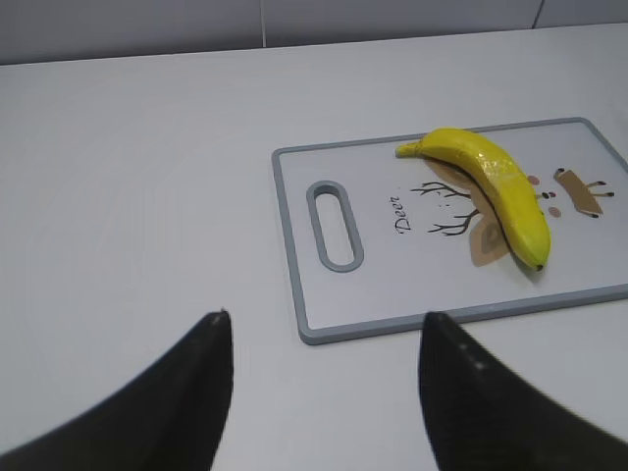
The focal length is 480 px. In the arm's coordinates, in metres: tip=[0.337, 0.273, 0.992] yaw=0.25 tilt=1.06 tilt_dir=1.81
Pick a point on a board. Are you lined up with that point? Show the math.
Board: at (295, 255)
Spot straight below the gripper: below the image
Error right in the image ≈ -0.018 m
Error up in the image ≈ 0.197 m
Image right, in the arm's axes = (cos(yaw), sin(yaw)) = (cos(0.25), sin(0.25)) = (0.969, 0.247)
Image up, in the arm's axes = (-sin(yaw), cos(yaw)) = (-0.247, 0.969)
Move = error right × image right + error up × image up = -0.018 × (0.969, 0.247) + 0.197 × (-0.247, 0.969) = (-0.066, 0.186) m
New position = tip + move = (0.337, 0.273) + (-0.066, 0.186) = (0.271, 0.459) m
Distance to move = √((-0.066)² + 0.186²) = 0.197 m
Lined up (within 0.02 m)? 0.197 ≥ 0.02, so no
